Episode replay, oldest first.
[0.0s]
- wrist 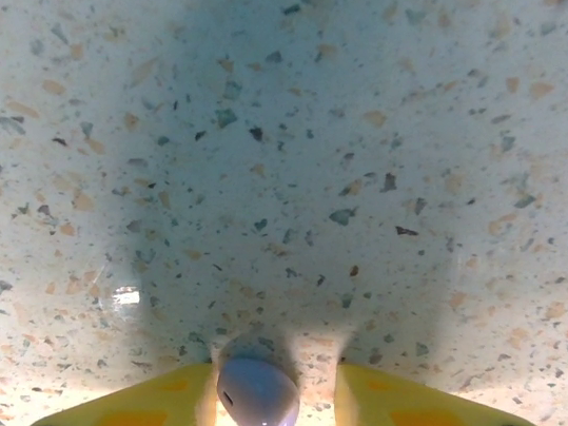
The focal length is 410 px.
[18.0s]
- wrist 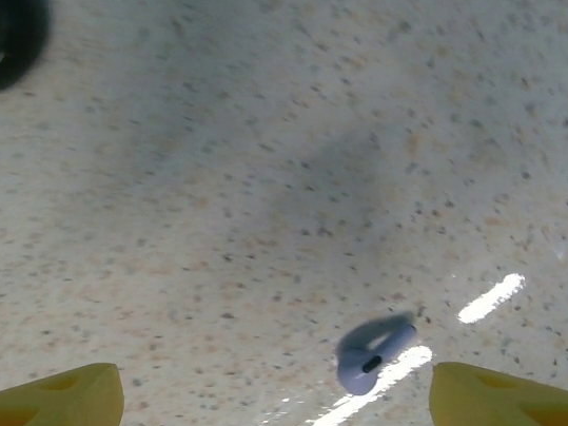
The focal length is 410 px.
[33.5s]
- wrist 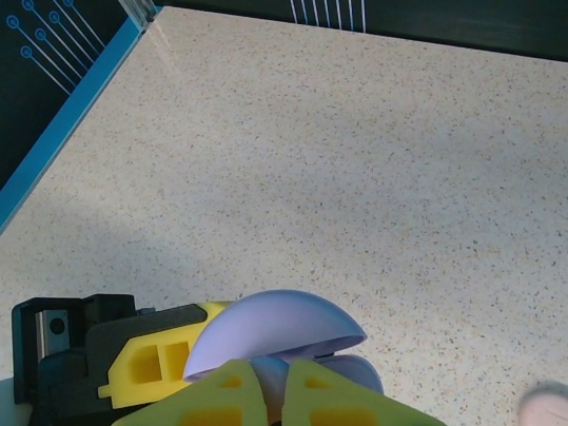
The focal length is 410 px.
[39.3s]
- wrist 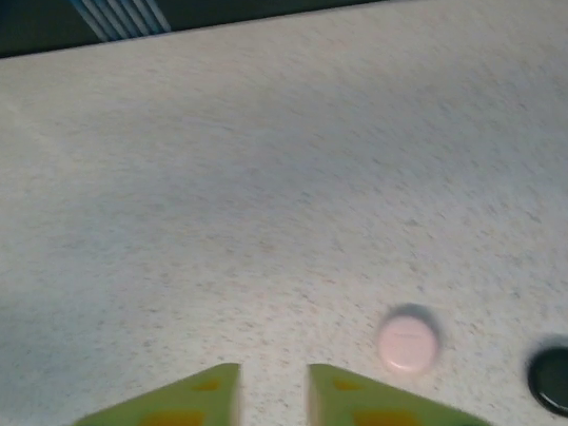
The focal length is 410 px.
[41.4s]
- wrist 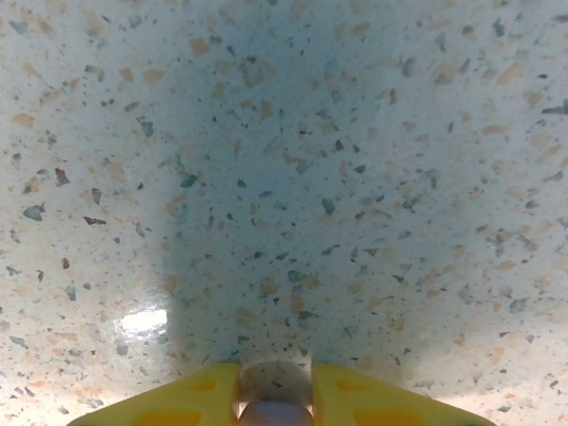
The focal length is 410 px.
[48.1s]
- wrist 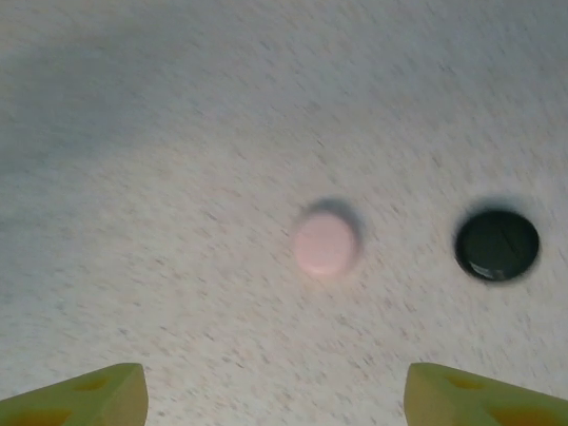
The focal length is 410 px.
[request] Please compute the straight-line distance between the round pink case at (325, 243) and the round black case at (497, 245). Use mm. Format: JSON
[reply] {"value_mm": 108}
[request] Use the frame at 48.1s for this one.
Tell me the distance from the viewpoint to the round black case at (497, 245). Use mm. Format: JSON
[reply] {"value_mm": 259}
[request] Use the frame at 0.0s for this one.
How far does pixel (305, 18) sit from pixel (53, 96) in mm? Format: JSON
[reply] {"value_mm": 42}
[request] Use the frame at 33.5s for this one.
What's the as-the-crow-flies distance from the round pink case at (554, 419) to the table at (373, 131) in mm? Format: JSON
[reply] {"value_mm": 344}
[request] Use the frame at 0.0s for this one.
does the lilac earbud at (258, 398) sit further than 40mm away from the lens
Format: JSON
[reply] {"value": true}
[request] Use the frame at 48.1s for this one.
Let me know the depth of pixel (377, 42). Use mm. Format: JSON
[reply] {"value_mm": 329}
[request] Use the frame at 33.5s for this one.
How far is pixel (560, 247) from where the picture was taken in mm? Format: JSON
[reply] {"value_mm": 410}
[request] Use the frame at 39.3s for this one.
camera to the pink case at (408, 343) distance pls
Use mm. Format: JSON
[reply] {"value_mm": 333}
